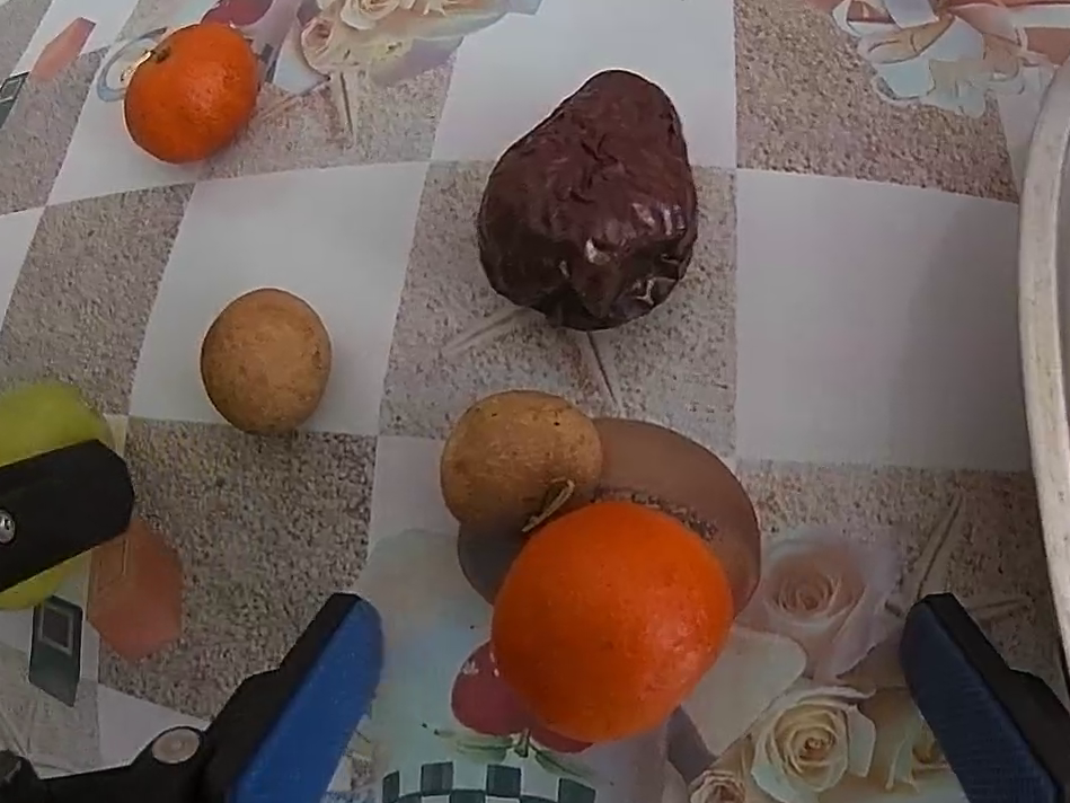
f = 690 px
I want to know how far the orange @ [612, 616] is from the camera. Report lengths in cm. 8.6 cm
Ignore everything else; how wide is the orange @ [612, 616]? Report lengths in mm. 30 mm
